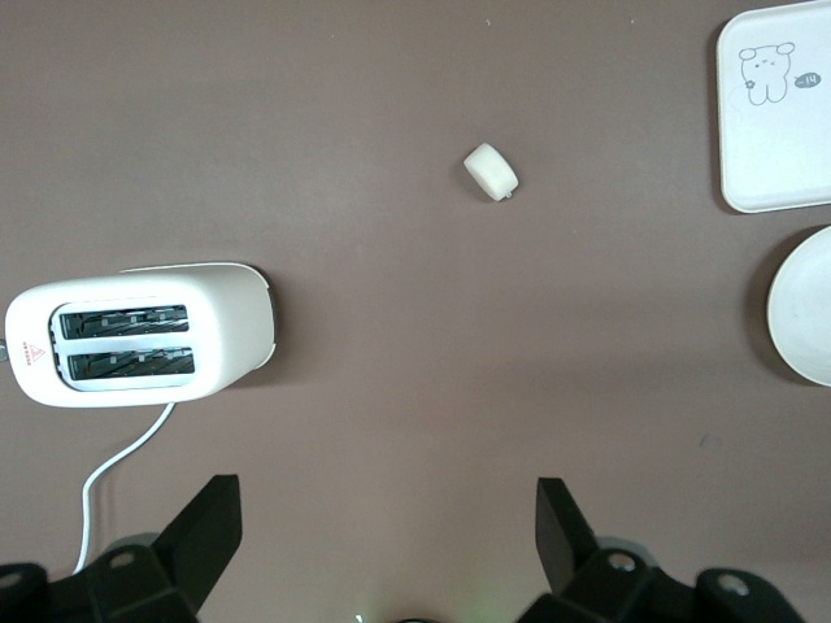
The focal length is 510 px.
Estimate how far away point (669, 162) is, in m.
0.593
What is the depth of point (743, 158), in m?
0.584
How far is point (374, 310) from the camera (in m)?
0.631
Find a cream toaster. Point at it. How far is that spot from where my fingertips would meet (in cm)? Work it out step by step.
Where the fingertips would meet: pixel (387, 507), depth ≈ 16.4 cm
Cream toaster: pixel (136, 335), depth ≈ 49.0 cm
Ahead = object depth - fingertip depth = 49.0 - 16.4 = 32.6 cm
Right of the fingertips ≈ -26.7 cm
Down from the fingertips ≈ -4.4 cm
Straight-line distance = sqrt(ahead^2 + right^2 + down^2) = sqrt(32.6^2 + (-26.7)^2 + (-4.4)^2) = 42.4 cm
